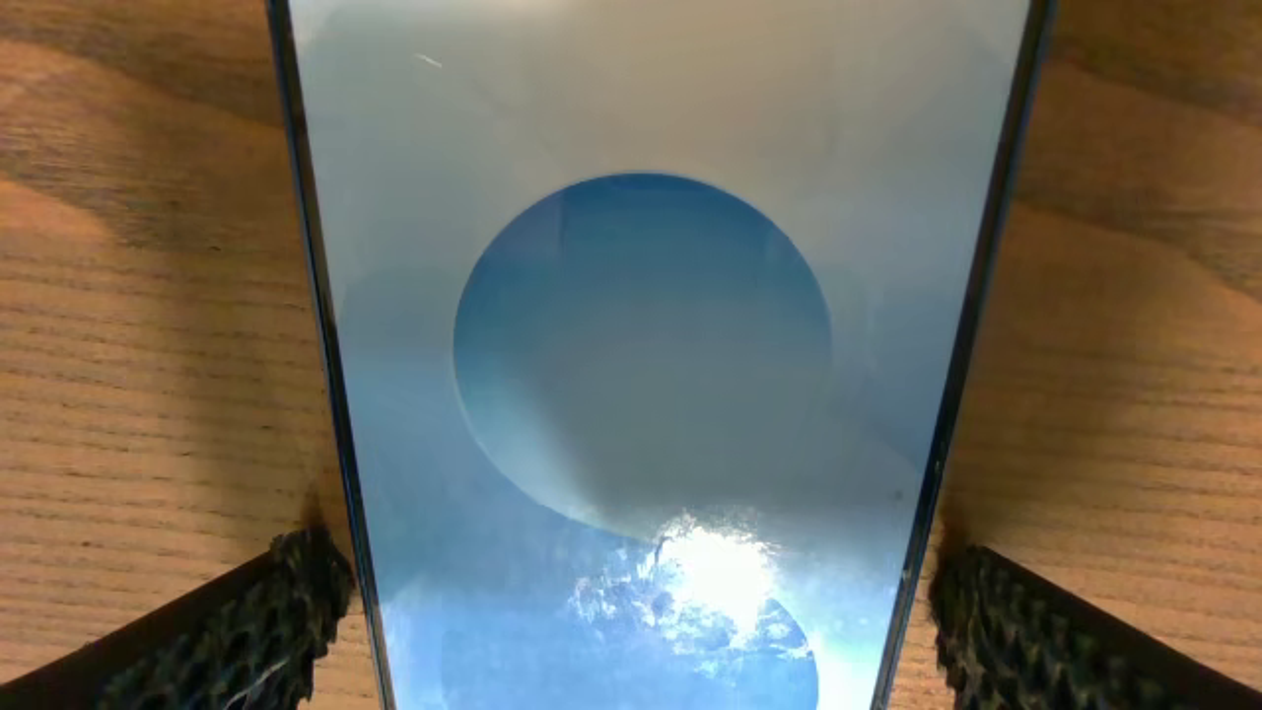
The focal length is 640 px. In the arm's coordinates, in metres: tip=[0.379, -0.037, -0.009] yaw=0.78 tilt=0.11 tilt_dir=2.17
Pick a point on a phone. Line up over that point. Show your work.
Phone: at (651, 198)
Going straight down, the gripper lands at: (629, 582)
Gap right in the image ~ 0.002 m
Gap up in the image ~ 0.057 m
Image right, in the arm's axes = (cos(yaw), sin(yaw)) = (cos(0.78), sin(0.78)) = (0.711, 0.703)
Image up, in the arm's axes = (-sin(yaw), cos(yaw)) = (-0.703, 0.711)
Move = gap right * image right + gap up * image up = 0.002 * (0.711, 0.703) + 0.057 * (-0.703, 0.711) = (-0.039, 0.042) m
New position = tip + move = (0.379, -0.037) + (-0.039, 0.042) = (0.340, 0.005) m
Distance to move = sqrt((-0.039)**2 + 0.042**2) = 0.057 m
Lined up before moving (within 0.02 m)? 0.057 >= 0.02, so no
